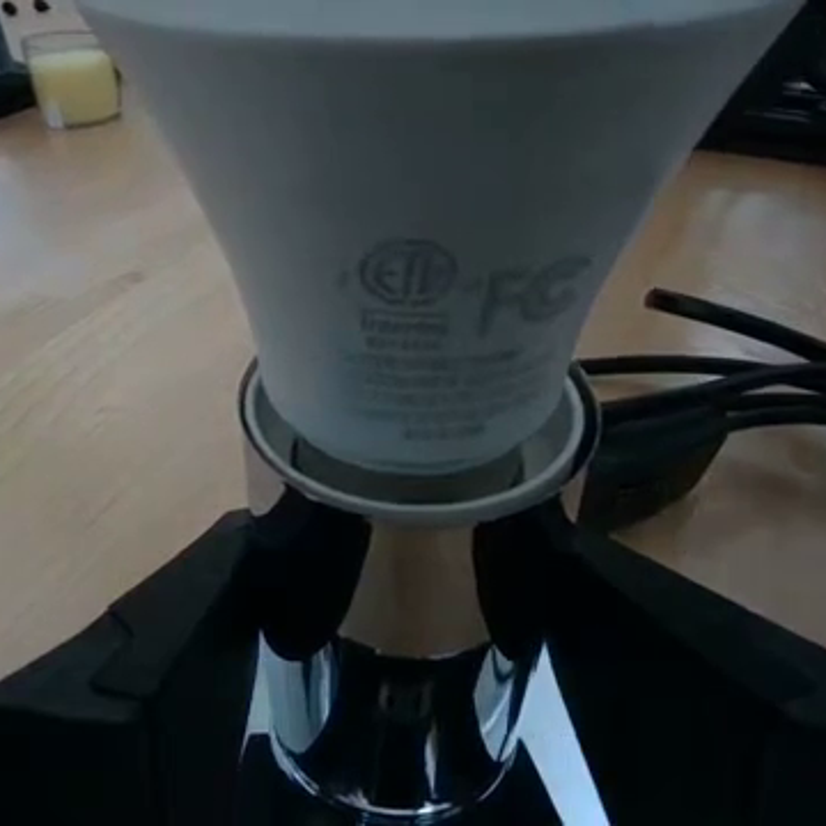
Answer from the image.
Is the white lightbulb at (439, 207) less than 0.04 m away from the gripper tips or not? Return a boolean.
False
